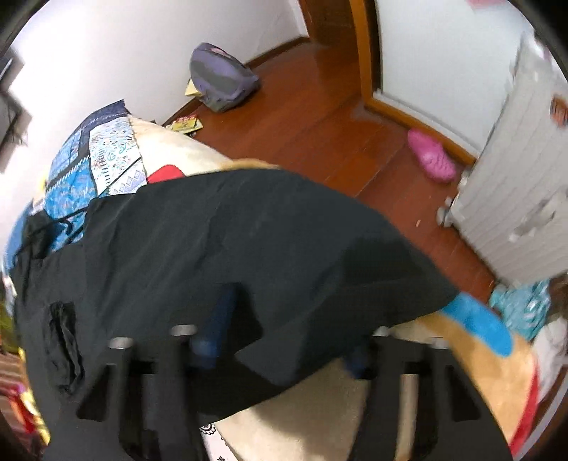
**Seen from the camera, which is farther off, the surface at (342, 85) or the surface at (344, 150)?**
The surface at (342, 85)

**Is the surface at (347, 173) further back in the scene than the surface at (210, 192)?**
Yes

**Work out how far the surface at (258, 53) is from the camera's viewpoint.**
1168 millimetres

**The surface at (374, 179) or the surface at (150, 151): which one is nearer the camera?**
The surface at (150, 151)

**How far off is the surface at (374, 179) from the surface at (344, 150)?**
166 millimetres

